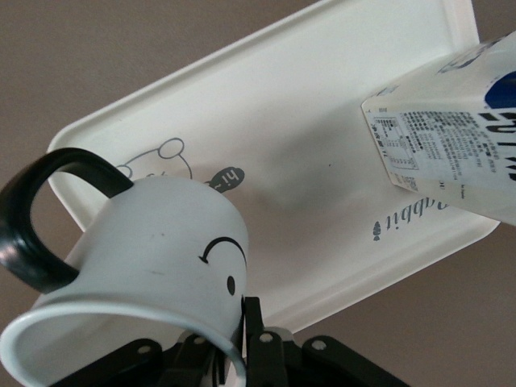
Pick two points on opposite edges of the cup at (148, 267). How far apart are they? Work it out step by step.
Physical size ≈ 9.1 cm
Opposite edges: (6, 267), (245, 267)
Size in pixels = 245 − 6 = 239 px
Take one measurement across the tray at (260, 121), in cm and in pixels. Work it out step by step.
Physical size ≈ 22.5 cm
Opposite edges: (241, 40), (369, 294)
Size in pixels = √((369 − 241)² + (294 − 40)²) = 284 px
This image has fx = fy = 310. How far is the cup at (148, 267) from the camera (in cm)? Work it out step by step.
Distance from the camera = focal length × physical size ÷ size in pixels = 310 × 9.1 ÷ 239 = 11.8 cm
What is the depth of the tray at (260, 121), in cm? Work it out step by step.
Distance from the camera = focal length × physical size ÷ size in pixels = 310 × 22.5 ÷ 284 = 24.6 cm
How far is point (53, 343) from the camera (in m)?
0.132
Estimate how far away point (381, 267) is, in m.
0.271
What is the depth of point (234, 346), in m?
0.118
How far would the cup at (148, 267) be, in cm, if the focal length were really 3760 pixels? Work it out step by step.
Distance from the camera = focal length × physical size ÷ size in pixels = 3760 × 9.1 ÷ 239 = 143.2 cm
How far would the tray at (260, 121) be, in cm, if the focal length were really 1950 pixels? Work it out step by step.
Distance from the camera = focal length × physical size ÷ size in pixels = 1950 × 22.5 ÷ 284 = 154.5 cm
